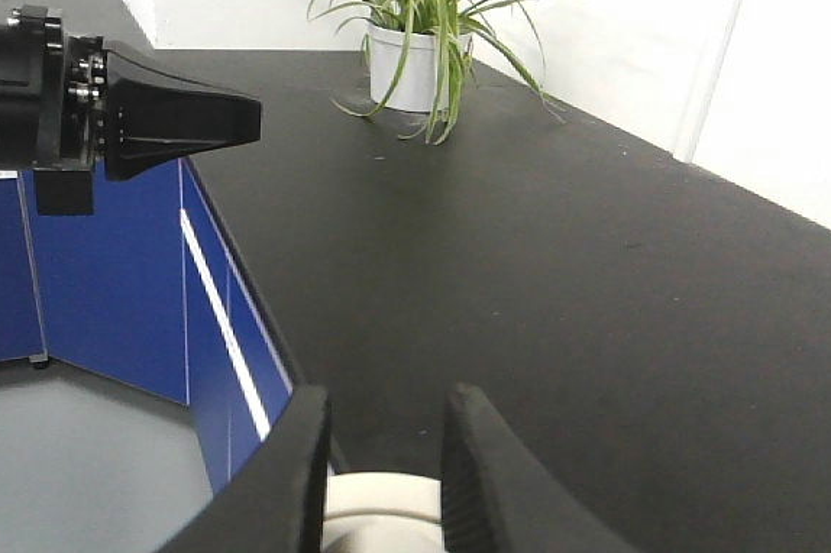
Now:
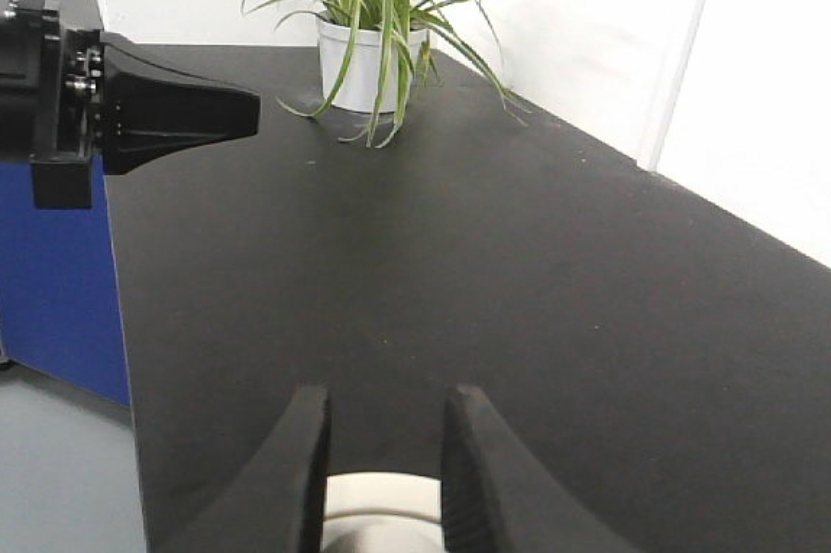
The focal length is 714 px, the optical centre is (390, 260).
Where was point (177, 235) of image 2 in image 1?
[283, 224]
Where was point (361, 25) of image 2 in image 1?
[414, 29]
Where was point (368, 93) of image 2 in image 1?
[418, 93]
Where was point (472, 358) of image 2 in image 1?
[577, 326]
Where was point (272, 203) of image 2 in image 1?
[357, 195]
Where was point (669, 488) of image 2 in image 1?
[776, 430]
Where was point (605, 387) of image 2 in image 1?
[700, 349]
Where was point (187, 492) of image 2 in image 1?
[369, 438]
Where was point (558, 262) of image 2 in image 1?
[628, 244]
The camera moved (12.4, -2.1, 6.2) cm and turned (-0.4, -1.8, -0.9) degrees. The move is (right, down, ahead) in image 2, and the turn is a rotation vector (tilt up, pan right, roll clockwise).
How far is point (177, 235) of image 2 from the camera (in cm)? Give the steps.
Match in image 1: (283, 224)
Lens distortion: small
Without the rotation = (283, 224) rotated by (0.4, 1.8, 0.9) degrees = (306, 218)
Parallax in x = 306 - 177 = 129 px
Pixels from centre = 306 - 390 = -84 px
Depth = (focal length * move right - pixels from centre * move ahead) / parallax = (714 * 12.4 - (-84) * 6.2) / 129 = (8853.6 - (-520.8)) / 129 = 9374.4 / 129 = 72.7 cm
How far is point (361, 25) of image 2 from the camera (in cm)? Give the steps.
Match in image 1: (414, 29)
Lens distortion: small
Without the rotation = (414, 29) rotated by (0.4, 1.8, 0.9) degrees = (440, 24)
Parallax in x = 440 - 361 = 79 px
Pixels from centre = 440 - 390 = 50 px
Depth = (focal length * move right - pixels from centre * move ahead) / parallax = (714 * 12.4 - 50 * 6.2) / 79 = (8853.6 - 310) / 79 = 8543.6 / 79 = 108.1 cm
